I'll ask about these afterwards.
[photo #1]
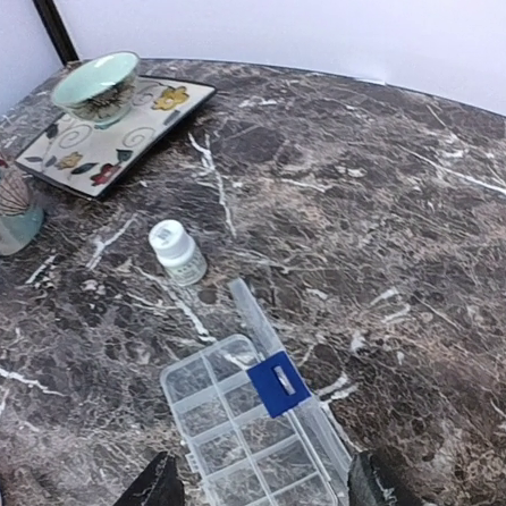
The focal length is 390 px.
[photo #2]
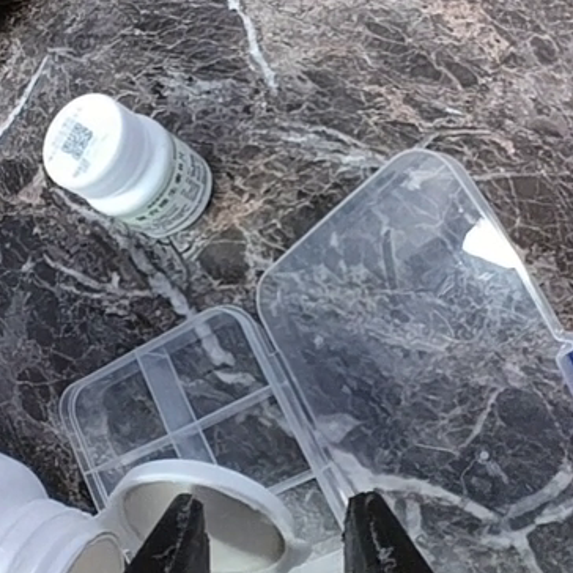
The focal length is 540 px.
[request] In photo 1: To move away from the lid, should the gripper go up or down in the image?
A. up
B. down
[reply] A. up
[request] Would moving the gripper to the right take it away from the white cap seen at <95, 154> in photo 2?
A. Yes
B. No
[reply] A. Yes
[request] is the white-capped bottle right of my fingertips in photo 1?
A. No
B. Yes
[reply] A. No
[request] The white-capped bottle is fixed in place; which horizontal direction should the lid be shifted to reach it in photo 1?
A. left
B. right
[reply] A. left
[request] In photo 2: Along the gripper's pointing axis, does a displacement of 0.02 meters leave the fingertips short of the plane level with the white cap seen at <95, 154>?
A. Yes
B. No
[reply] A. Yes
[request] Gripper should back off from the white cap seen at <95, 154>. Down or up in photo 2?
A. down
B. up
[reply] A. down
